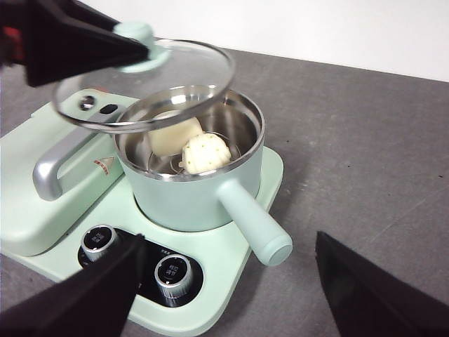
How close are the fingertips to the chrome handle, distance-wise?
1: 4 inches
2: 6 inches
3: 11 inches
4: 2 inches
3
